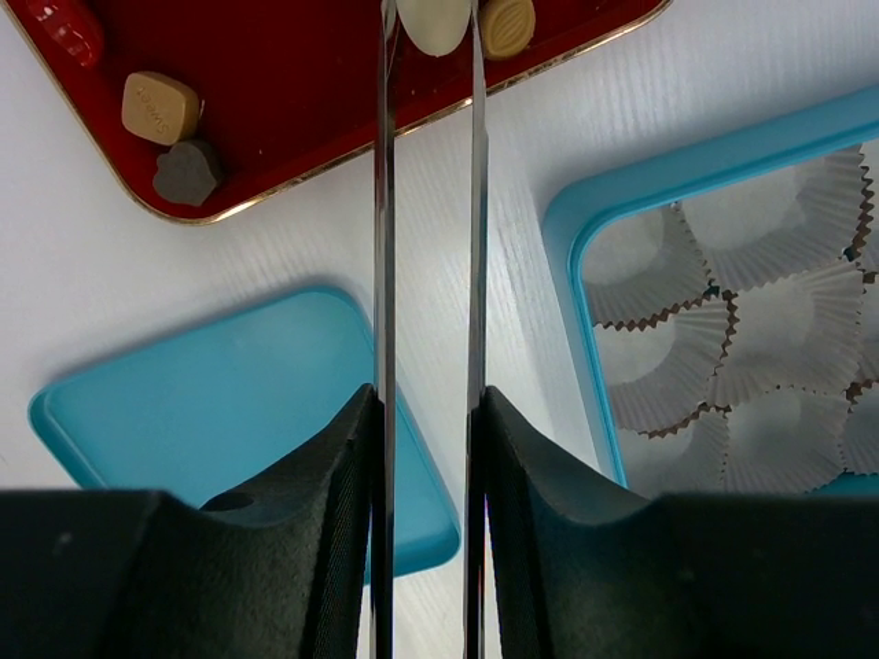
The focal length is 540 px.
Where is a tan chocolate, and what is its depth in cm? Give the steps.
Position in the image: (160, 109)
Endpoints: (152, 140), (167, 78)
Span in pixels = sqrt((167 - 152)**2 + (140 - 78)**2) = 64 px
Actual span ~ 2.5 cm
Depth = focal length * actual span / span in pixels = 540 * 2.5 / 64 = 21.1 cm
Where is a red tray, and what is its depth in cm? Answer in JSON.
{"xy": [282, 76], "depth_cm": 22.0}
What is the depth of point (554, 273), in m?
0.244
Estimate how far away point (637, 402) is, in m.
0.265
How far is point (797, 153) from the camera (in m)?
0.185
